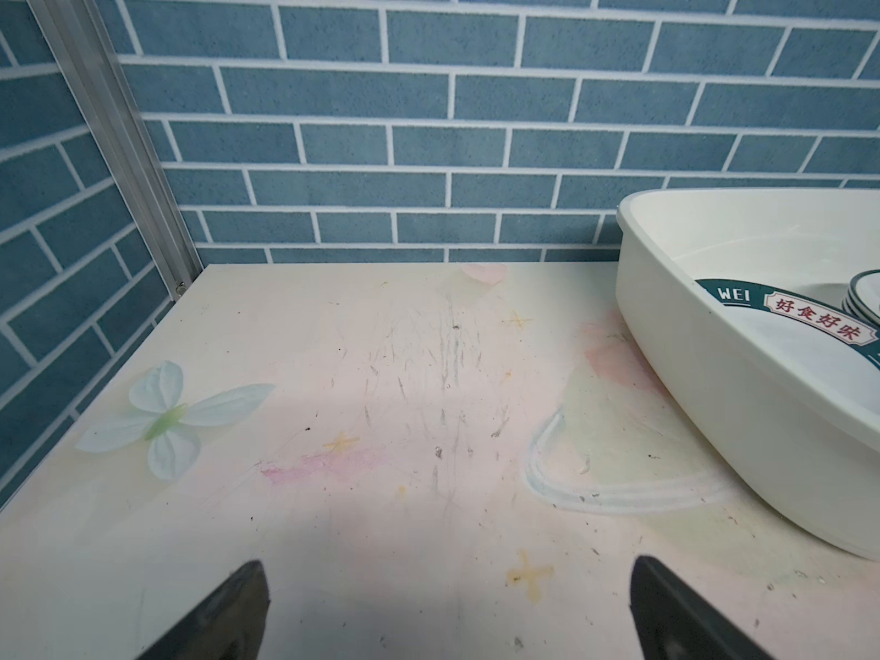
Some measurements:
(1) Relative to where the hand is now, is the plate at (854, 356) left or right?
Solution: Right
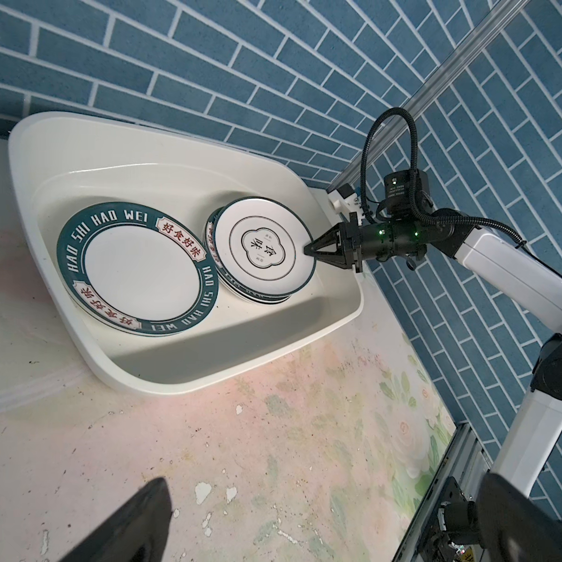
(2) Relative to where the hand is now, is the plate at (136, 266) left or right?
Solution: Left
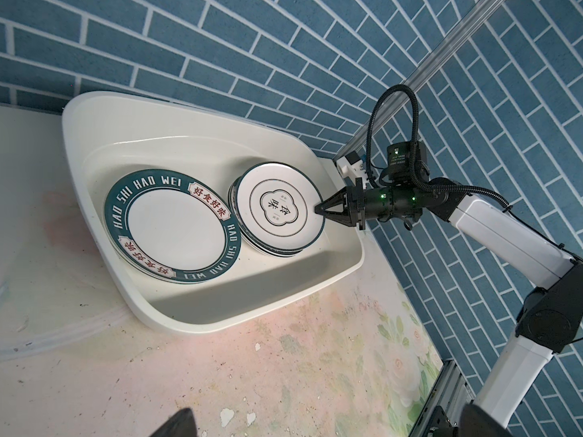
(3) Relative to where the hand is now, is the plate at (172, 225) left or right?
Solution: Left
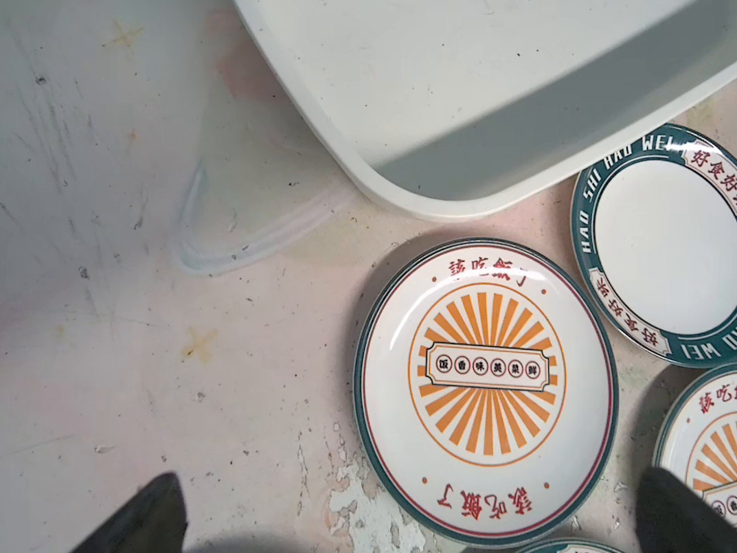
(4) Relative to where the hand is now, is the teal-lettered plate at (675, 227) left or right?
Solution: Right
